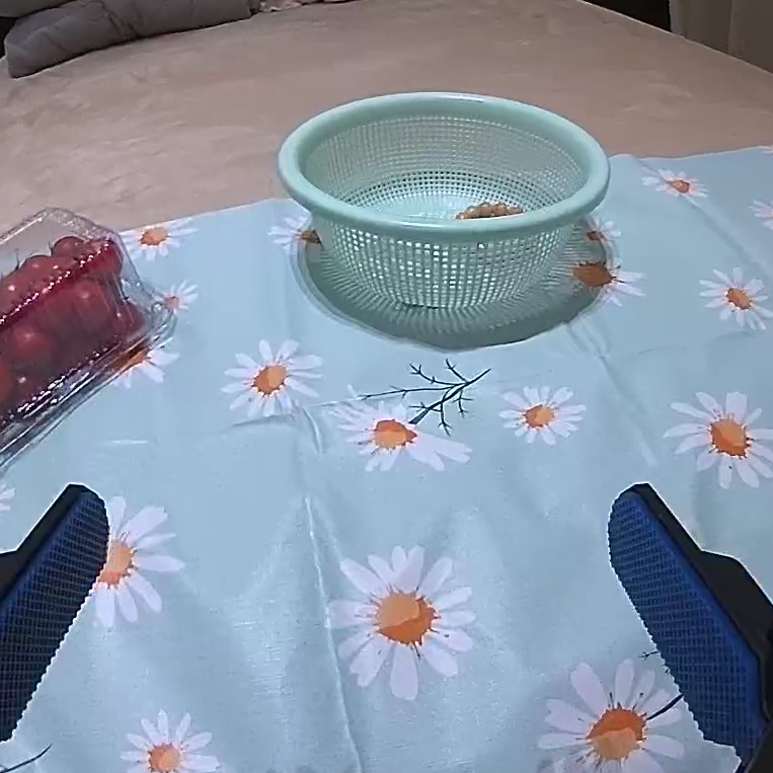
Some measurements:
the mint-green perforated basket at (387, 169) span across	6.6 inches
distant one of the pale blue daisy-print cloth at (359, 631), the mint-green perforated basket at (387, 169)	the mint-green perforated basket
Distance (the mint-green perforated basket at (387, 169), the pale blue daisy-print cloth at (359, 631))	13.9 inches
